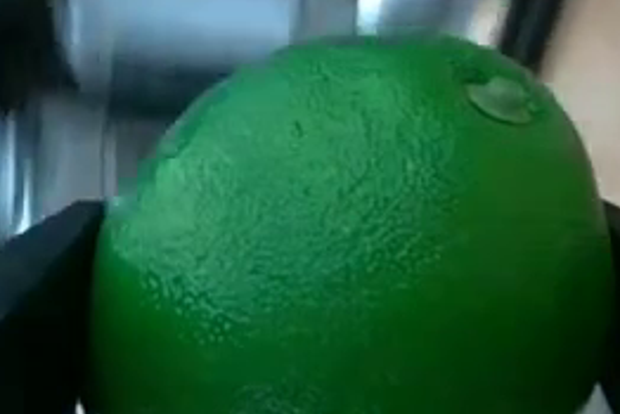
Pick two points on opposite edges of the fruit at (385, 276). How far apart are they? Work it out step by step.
Real size ≈ 5.9 cm
Edge pixels: (95, 276), (611, 276)
Size in pixels = 611 - 95 = 516 px
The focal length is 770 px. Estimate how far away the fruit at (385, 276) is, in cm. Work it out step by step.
Distance = focal length · real size / size in pixels = 770 · 5.9 / 516 = 8.8 cm
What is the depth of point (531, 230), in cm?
8.1
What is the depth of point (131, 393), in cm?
8.8
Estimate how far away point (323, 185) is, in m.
0.084
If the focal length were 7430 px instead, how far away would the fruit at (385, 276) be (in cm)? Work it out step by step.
Distance = focal length · real size / size in pixels = 7430 · 5.9 / 516 = 85.0 cm
